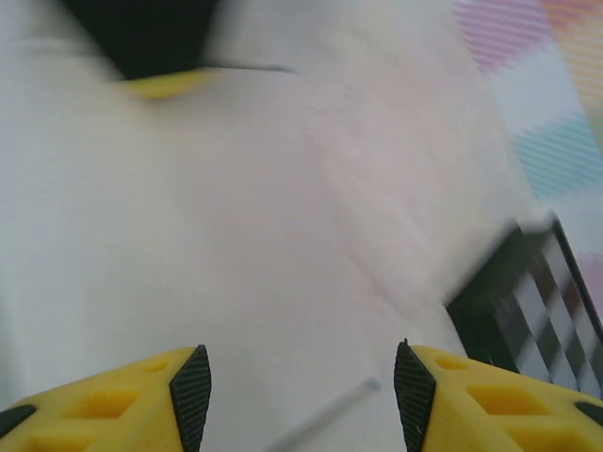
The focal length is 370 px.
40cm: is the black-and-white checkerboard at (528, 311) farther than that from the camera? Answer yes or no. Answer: No
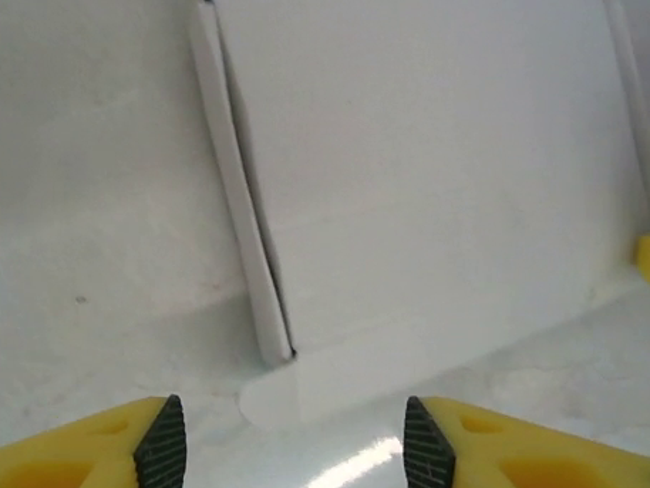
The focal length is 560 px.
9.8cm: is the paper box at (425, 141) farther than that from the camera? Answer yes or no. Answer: Yes
